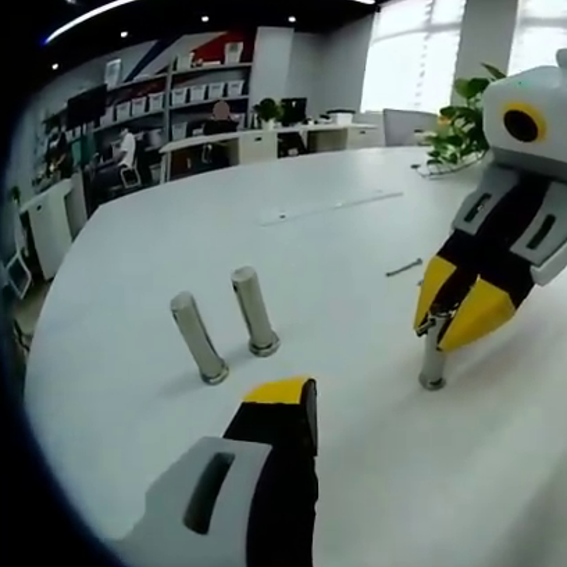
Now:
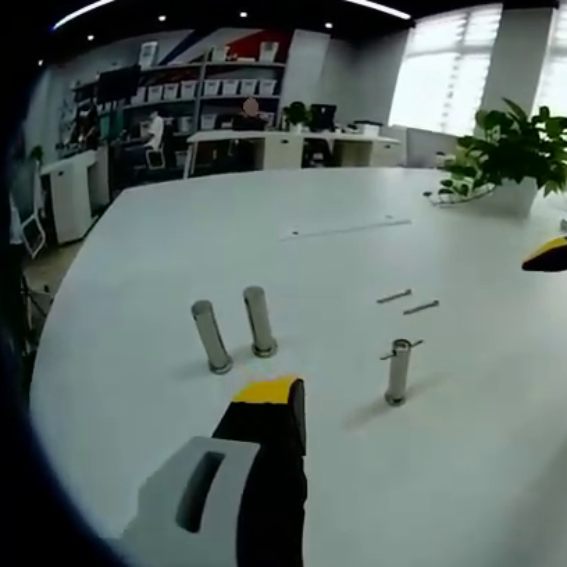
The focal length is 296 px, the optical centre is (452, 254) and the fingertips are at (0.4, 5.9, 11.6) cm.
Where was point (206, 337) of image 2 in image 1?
[192, 340]
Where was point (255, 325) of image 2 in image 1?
[249, 318]
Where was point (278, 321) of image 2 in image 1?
[275, 309]
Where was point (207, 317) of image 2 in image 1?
[190, 314]
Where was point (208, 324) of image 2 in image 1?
[192, 323]
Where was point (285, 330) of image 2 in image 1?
[285, 317]
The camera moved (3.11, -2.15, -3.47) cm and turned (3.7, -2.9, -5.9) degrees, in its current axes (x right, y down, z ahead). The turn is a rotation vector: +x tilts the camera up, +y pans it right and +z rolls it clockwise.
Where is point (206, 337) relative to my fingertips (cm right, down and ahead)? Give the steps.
In image 1: (192, 340)
Lens distortion: too large to triangulate
Depth by eye ≈ 16.8 cm
Right of the camera ≈ -19.7 cm
Down from the camera ≈ 6.6 cm
From the fingertips = (right, down, depth) - fingertips = (-19.7, 6.6, 16.8) - (0.4, 5.9, 11.6) = (-20.1, 0.7, 5.2) cm
If I closed now, would that point be between the fingertips? no
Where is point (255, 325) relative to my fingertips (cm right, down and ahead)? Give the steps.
In image 1: (249, 318)
Lens distortion: too large to triangulate
Depth by eye ≈ 20.8 cm
Right of the camera ≈ -17.0 cm
Down from the camera ≈ 6.1 cm
From the fingertips = (right, down, depth) - fingertips = (-17.0, 6.1, 20.8) - (0.4, 5.9, 11.6) = (-17.4, 0.2, 9.2) cm
If I closed now, would that point be between the fingertips? no
